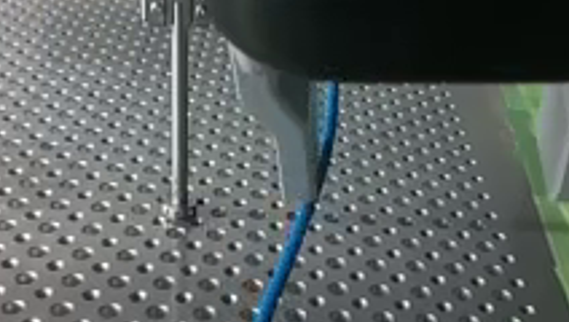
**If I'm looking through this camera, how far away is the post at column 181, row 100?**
About 39.9 cm.

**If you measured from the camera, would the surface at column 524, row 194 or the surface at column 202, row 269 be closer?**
The surface at column 202, row 269.

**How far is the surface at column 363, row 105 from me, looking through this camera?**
About 55.9 cm.

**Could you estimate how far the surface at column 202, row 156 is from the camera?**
About 48.4 cm.

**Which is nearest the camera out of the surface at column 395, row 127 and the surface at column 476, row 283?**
The surface at column 476, row 283.

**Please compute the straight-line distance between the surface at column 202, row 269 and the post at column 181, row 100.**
About 8.1 cm.

